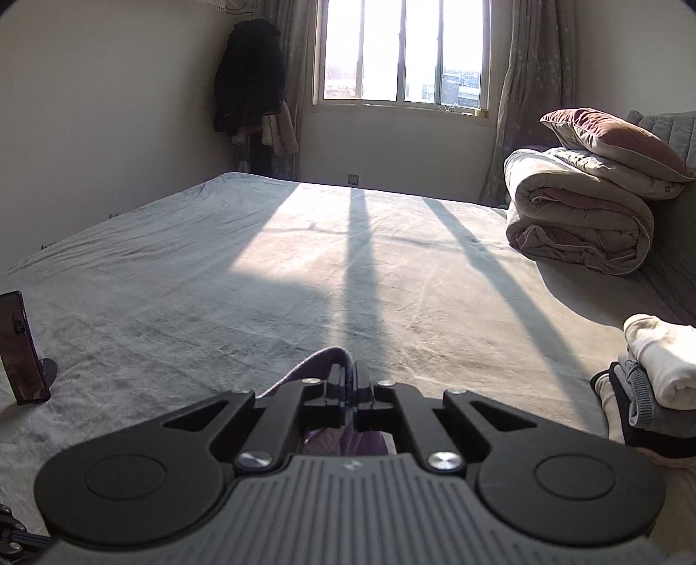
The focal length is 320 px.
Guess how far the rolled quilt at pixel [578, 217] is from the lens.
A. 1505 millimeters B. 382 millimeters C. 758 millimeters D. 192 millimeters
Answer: C
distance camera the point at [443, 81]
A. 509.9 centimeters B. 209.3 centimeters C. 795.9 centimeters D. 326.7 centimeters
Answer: B
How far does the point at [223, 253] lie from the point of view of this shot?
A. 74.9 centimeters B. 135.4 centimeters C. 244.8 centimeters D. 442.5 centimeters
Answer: A
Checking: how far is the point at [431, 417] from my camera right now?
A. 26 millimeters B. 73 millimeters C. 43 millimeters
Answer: B
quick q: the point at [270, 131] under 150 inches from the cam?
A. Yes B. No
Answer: A
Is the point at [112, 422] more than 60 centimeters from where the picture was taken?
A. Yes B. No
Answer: B
